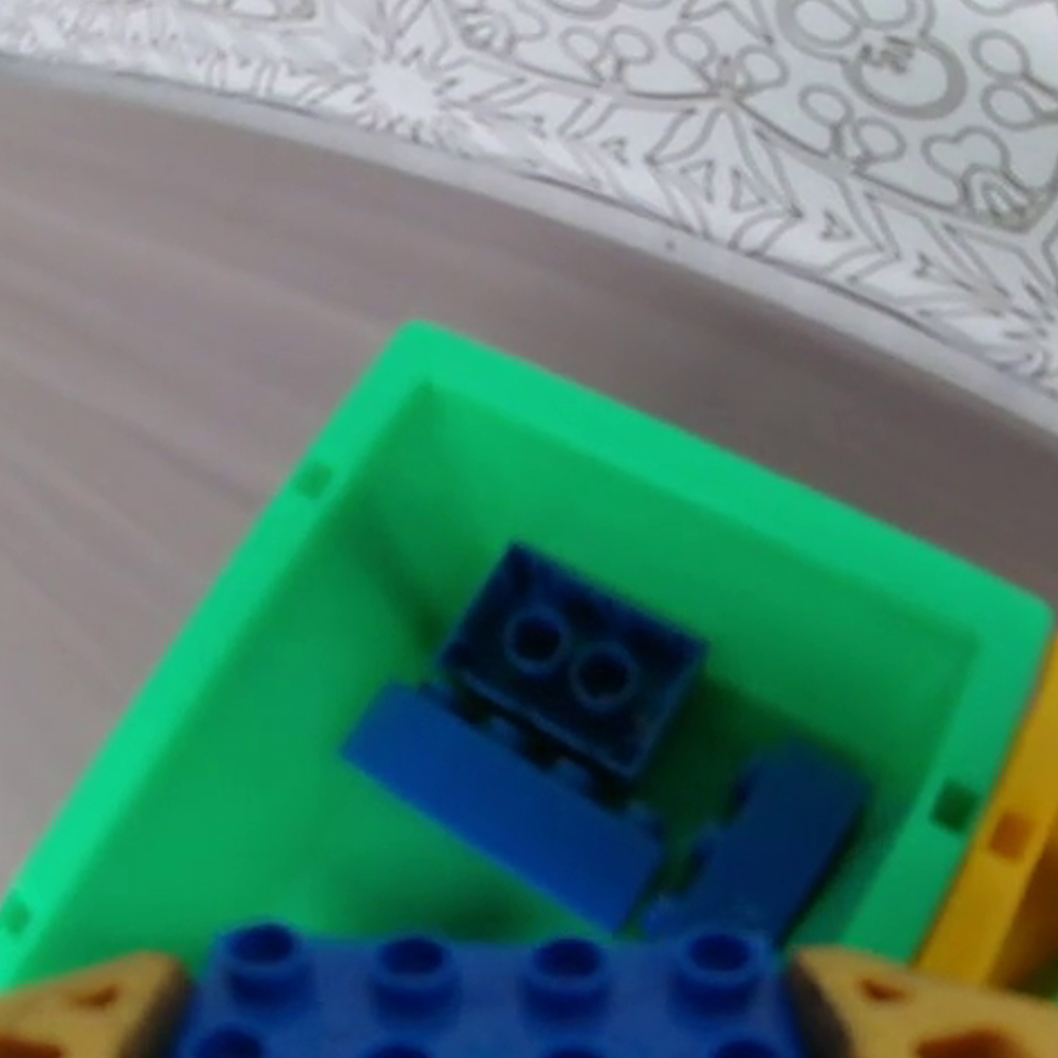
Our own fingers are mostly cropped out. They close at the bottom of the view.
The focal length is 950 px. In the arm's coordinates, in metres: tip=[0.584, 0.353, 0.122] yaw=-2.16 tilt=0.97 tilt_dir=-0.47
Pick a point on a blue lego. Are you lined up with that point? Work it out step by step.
Blue lego: at (494, 1043)
Where the gripper would land if it went straight down: (518, 1006)
Offset right in the image ≈ 0.001 m
Offset up in the image ≈ -0.003 m
Image right, in the arm's axes = (cos(yaw), sin(yaw)) = (cos(-2.16), sin(-2.16)) = (-0.556, -0.831)
Image up, in the arm's axes = (-sin(yaw), cos(yaw)) = (0.831, -0.556)
Move = offset right × image right + offset up × image up = 0.001 × (-0.556, -0.831) + (-0.003) × (0.831, -0.556) = (-0.003, 0.001) m
Goal = tip + move = (0.584, 0.353) + (-0.003, 0.001) = (0.581, 0.354) m
Length of the move = √((-0.003)² + 0.001²) = 0.003 m
Lined up (within 0.02 m)? 0.003 < 0.02, so yes
